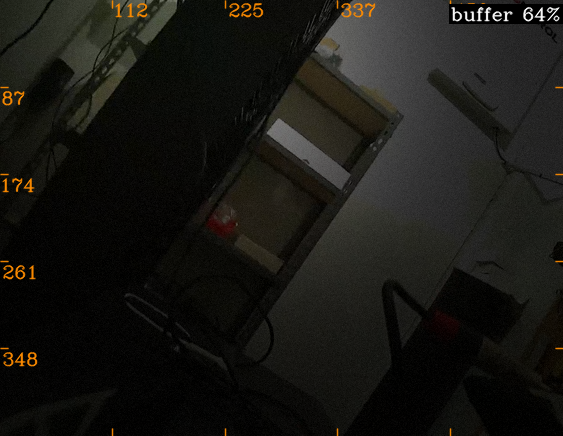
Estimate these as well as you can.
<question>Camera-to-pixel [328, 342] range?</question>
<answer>Roughly 6.2 feet from the viewpoint.</answer>
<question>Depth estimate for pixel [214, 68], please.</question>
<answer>Its depth is about 1.9 feet.</answer>
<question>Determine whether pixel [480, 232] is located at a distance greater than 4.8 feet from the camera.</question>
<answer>yes</answer>
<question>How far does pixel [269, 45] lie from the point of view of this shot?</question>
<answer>Roughly 1.9 feet.</answer>
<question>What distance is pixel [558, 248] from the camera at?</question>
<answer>Pixel [558, 248] sits about 4.3 feet away.</answer>
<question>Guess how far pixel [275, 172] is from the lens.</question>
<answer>About 6.2 feet from the camera.</answer>
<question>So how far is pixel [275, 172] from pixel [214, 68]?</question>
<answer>Somewhere around 4.3 feet.</answer>
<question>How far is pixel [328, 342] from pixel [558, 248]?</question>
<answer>3.3 feet</answer>
